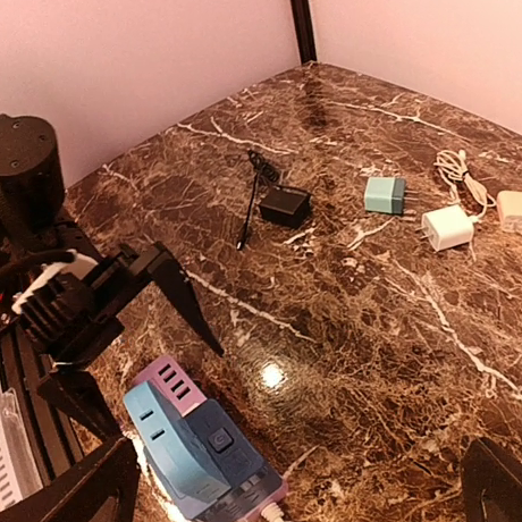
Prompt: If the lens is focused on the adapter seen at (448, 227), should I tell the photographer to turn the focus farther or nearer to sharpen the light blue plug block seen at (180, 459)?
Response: nearer

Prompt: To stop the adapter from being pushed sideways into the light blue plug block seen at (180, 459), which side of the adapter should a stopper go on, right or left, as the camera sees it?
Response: left

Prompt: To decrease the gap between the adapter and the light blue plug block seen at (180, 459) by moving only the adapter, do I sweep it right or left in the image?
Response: left

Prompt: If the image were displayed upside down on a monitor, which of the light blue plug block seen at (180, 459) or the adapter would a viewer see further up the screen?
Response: the light blue plug block

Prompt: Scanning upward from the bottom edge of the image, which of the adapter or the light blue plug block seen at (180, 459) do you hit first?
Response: the light blue plug block

